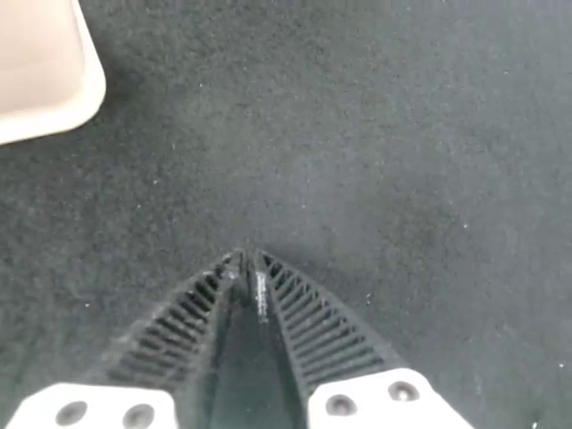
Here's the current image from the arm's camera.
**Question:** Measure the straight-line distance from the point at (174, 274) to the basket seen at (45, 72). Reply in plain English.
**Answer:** As the crow flies, the point at (174, 274) to the basket seen at (45, 72) is 0.073 meters.

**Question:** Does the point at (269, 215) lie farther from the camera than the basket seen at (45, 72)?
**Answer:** Yes

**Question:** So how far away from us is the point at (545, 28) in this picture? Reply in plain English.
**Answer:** As far as I can tell, the point at (545, 28) is 0.229 meters from the camera.

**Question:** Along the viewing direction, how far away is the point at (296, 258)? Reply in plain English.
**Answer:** The point at (296, 258) sits 0.152 meters from the camera.

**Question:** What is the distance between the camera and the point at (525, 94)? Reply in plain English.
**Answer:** In camera coordinates, the point at (525, 94) has a depth of 0.210 meters.

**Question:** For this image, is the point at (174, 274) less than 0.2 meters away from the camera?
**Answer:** Yes

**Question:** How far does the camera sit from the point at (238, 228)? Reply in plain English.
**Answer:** Measured from the camera, the point at (238, 228) is 0.148 meters away.

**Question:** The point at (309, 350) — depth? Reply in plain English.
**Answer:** From the viewpoint of this photo, the point at (309, 350) is 0.093 meters away.

